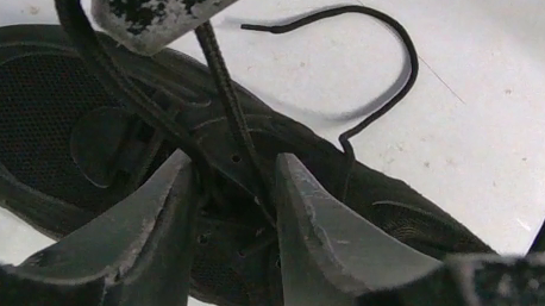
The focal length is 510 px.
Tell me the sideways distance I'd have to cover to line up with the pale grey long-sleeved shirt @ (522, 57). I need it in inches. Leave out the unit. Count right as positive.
no pale grey long-sleeved shirt visible
quick check: the shoe @ (30, 113) left or right of the tool tip
left
